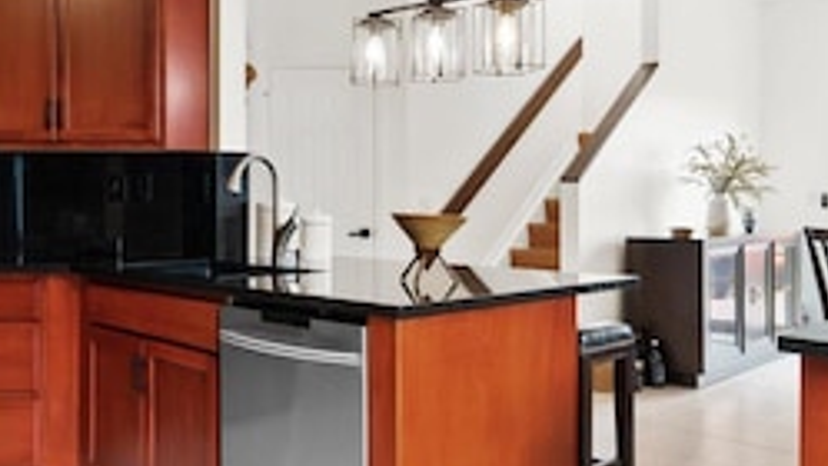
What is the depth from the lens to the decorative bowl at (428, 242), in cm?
276.8
